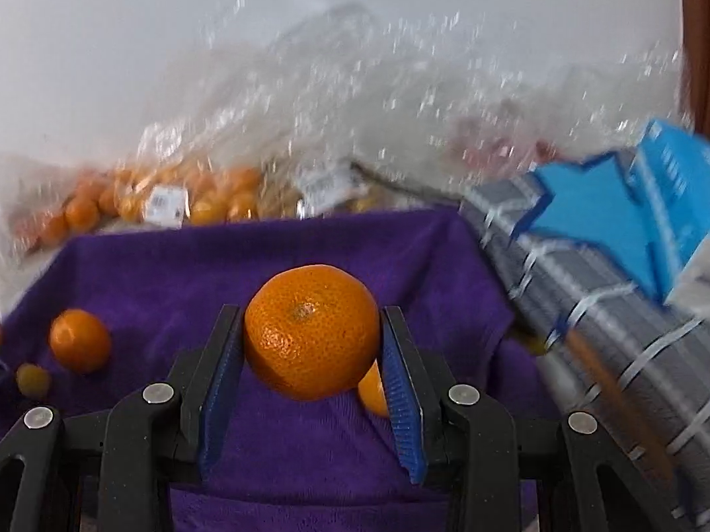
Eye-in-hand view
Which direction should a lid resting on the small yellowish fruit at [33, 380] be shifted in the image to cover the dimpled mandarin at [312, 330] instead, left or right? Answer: right
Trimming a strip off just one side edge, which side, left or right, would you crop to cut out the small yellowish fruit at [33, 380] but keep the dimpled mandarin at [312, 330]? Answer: left
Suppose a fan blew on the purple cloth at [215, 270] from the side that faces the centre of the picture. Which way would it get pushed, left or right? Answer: left
